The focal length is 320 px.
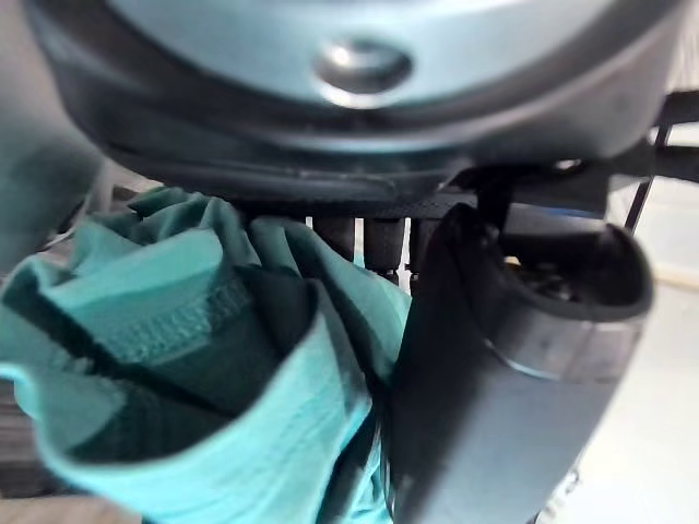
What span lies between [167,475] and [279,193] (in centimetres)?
5.6

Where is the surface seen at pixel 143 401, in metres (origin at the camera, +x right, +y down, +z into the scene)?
(-0.045, 0.025, 0.067)

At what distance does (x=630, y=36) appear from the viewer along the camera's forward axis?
3.9cm

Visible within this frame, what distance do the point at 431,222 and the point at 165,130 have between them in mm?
72

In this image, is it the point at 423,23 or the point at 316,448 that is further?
the point at 316,448

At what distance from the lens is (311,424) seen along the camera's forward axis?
7.4 cm

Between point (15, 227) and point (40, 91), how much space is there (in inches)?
2.87

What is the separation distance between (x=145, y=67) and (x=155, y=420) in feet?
0.207

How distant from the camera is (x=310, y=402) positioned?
73 millimetres

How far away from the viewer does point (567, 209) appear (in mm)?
53

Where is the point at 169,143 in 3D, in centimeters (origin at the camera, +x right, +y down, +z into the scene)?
(-3.2, -2.2, 5.3)

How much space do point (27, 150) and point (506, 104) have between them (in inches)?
7.30

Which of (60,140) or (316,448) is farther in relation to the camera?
(60,140)

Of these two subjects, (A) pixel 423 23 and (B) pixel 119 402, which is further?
(B) pixel 119 402

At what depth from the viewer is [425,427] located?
0.205ft

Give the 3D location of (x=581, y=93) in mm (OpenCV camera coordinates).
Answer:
(30, -26, 45)

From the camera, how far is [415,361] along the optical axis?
6.6 cm

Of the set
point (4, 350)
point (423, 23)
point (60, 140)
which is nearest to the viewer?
point (423, 23)

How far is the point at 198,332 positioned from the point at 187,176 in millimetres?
34

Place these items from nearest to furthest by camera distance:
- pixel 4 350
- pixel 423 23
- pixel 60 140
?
pixel 423 23
pixel 4 350
pixel 60 140

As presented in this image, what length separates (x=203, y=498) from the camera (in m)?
0.065

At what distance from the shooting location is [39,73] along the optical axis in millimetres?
113

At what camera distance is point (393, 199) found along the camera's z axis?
0.219 feet
